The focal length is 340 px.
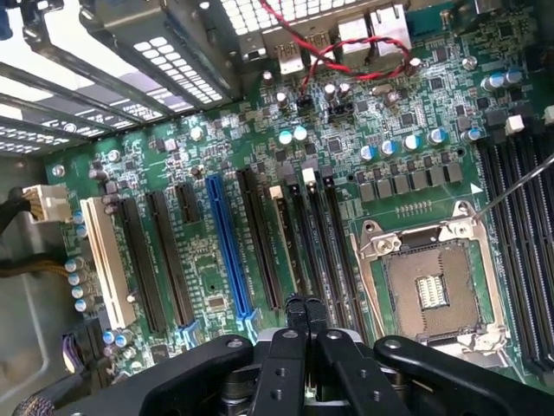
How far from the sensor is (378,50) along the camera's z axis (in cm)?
17.8

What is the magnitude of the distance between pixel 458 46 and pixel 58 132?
0.241 metres

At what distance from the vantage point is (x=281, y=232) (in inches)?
8.46

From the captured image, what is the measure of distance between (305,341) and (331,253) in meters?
0.107

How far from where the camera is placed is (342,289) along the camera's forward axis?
212 millimetres

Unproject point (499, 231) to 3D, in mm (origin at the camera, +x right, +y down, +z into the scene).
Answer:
(132, 12, 201)

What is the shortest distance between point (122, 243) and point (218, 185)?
0.080 m

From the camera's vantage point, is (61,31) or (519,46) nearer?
(61,31)

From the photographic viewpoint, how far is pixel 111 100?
6.78 inches

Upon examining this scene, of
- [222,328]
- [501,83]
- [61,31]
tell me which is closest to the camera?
[61,31]

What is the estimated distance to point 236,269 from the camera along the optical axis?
213 mm

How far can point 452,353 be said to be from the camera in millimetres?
204

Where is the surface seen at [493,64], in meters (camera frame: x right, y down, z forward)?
(0.128, -0.087, 0.198)

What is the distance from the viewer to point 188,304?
222mm

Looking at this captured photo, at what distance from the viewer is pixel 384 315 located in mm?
211

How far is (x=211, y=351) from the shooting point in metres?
0.098

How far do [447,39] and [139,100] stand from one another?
0.181 m

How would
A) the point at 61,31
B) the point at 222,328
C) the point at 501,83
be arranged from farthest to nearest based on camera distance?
the point at 222,328
the point at 501,83
the point at 61,31

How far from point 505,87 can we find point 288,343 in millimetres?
198

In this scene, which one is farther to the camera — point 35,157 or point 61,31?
point 35,157

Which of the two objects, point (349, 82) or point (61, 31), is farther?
point (349, 82)

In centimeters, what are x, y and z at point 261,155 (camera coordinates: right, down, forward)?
(-0.9, -3.6, 21.6)

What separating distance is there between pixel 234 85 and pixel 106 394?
0.168 m
